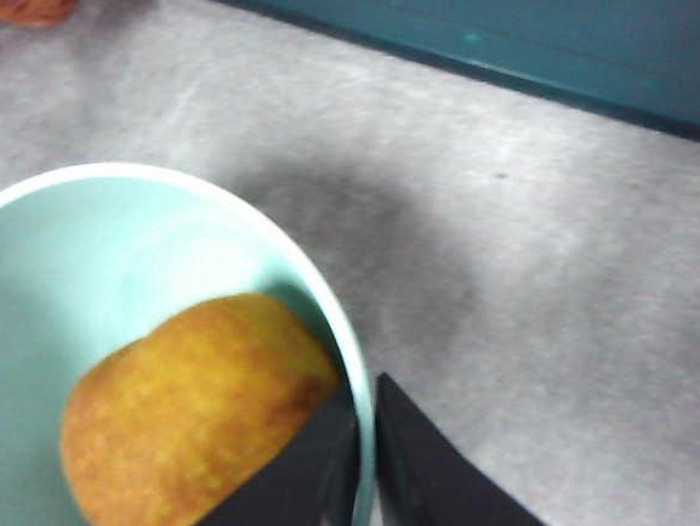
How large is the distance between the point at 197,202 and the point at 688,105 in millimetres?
126

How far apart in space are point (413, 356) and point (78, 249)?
9.4cm

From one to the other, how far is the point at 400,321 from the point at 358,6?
98 mm

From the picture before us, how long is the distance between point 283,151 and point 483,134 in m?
0.063

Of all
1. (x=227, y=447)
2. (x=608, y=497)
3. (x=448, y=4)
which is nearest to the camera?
(x=227, y=447)

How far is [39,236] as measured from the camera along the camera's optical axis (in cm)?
13.4

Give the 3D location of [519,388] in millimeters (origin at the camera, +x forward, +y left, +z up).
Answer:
(146, -46, -34)

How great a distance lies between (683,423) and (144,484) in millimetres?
124

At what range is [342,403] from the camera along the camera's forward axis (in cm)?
10.4

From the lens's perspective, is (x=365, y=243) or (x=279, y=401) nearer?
(x=279, y=401)

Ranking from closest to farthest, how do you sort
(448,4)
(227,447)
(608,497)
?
(227,447) → (608,497) → (448,4)

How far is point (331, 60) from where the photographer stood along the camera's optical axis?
0.575ft

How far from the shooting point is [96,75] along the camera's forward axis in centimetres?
20.2

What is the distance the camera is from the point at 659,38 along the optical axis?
0.470 ft

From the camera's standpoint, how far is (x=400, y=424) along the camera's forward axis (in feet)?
0.316

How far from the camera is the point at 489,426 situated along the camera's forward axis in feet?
0.484

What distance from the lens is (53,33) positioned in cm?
21.1

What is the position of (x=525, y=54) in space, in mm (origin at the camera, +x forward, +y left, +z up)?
(152, -49, 58)

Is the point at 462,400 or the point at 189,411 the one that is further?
the point at 462,400

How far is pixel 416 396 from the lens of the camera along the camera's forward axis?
0.154 m

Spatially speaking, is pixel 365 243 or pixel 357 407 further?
pixel 365 243

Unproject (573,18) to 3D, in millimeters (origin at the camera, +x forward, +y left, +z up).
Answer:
(151, -62, 68)

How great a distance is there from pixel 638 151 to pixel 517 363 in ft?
0.215
